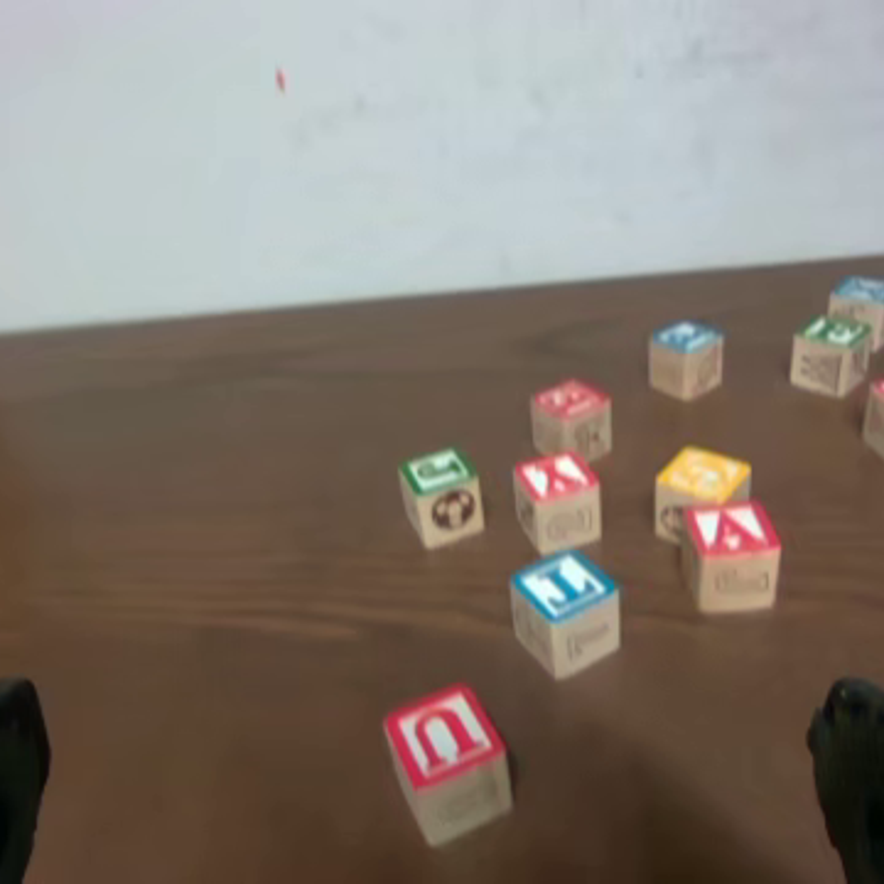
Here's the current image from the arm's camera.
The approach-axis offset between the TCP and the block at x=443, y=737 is 111 millimeters.
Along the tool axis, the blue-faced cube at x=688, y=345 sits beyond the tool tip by 339 millimeters.
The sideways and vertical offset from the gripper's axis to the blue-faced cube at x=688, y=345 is 143 millimeters to the right and 69 millimeters down.
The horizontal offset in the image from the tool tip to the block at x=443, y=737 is 7 millimeters to the right.
